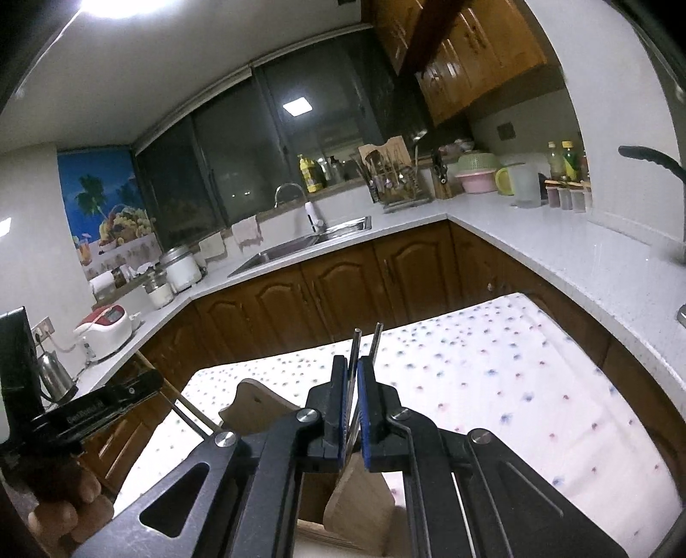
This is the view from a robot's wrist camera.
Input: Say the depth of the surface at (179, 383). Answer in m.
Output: 1.078 meters
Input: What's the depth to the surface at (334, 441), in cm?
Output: 6.9 centimeters
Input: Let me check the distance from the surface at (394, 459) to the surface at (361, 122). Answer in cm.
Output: 191.1 centimeters
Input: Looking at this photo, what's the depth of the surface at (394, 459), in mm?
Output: 63 millimeters
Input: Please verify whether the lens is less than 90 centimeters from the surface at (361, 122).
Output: no
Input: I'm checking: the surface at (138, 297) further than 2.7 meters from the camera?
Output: no
